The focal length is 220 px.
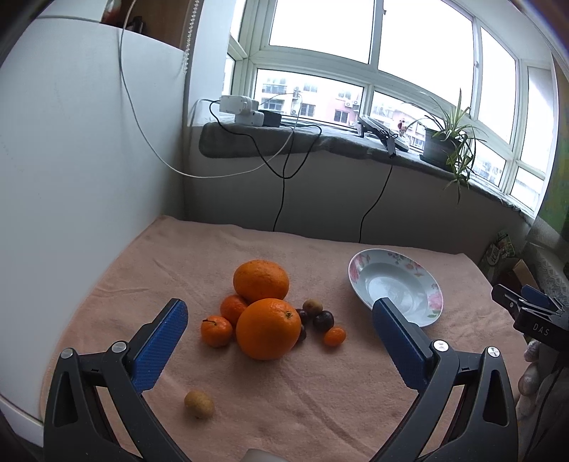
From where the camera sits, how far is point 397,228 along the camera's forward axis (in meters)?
0.589

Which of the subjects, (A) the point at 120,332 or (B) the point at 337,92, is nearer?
(A) the point at 120,332

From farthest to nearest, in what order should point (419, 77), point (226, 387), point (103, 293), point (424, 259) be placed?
1. point (419, 77)
2. point (424, 259)
3. point (103, 293)
4. point (226, 387)

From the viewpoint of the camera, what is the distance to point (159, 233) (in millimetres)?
387

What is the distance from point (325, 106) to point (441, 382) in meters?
1.389

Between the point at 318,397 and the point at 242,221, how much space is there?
48.1 centimetres

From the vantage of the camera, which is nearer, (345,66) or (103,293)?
(103,293)

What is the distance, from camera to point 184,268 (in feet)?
1.065

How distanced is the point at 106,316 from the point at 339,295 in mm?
346

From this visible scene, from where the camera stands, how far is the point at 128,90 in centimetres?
22.7

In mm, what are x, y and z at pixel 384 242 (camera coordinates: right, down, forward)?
(317, 17, 610)

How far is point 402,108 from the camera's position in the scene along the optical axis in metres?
1.047

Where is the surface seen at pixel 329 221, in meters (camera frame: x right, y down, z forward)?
(0.131, -0.039, 0.580)

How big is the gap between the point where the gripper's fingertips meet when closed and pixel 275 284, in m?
0.135

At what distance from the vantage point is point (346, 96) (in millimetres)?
1075

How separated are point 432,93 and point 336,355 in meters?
1.598

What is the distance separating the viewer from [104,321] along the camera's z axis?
204mm

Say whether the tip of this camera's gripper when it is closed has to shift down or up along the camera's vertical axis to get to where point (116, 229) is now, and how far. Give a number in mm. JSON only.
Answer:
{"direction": "up", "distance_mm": 47}

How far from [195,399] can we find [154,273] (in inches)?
8.56

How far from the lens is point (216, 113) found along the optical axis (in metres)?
0.543

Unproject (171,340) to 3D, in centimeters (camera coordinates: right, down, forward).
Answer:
(-5.0, 4.8, 8.4)

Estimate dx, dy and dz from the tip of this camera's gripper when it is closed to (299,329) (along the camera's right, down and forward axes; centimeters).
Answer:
(1.9, 6.0, 7.7)

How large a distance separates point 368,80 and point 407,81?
289mm

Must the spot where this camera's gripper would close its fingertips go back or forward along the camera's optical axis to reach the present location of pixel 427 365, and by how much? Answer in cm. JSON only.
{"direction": "back", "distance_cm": 7.6}

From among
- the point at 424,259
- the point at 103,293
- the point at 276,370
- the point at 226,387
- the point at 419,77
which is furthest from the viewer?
the point at 419,77

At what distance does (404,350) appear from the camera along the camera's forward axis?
68 mm

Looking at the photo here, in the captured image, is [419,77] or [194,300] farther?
[419,77]
